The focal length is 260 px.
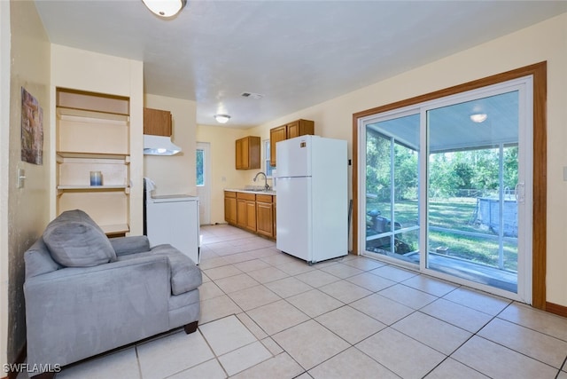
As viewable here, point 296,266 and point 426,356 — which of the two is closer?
point 426,356

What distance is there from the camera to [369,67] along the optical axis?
3035 mm

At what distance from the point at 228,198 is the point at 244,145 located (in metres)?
1.36

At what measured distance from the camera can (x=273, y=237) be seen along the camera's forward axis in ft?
15.3

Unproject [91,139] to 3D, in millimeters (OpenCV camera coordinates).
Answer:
(-2234, -578, 2994)

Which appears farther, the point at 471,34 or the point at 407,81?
the point at 407,81

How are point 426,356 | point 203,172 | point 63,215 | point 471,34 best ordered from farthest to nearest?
point 203,172 > point 471,34 > point 63,215 > point 426,356

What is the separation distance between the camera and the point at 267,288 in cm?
270

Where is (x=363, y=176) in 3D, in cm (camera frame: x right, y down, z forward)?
(119, -20, 381)

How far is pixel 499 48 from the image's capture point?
95.3 inches

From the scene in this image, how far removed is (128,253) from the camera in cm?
232

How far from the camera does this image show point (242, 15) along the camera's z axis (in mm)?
2078

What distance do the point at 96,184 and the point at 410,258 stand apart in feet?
13.2

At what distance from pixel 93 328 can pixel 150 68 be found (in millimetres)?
2766

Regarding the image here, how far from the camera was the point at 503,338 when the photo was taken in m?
1.83

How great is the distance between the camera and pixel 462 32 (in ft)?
7.62

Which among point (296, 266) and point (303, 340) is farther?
point (296, 266)

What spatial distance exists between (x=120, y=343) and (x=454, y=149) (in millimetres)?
3491

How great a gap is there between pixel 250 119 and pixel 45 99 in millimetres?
3583

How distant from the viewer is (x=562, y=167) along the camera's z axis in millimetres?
2117

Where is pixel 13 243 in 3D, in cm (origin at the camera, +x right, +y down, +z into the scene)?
(-164, 33, 156)

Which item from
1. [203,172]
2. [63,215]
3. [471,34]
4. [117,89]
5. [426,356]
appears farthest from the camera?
[203,172]

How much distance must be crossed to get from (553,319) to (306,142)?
2.84 metres
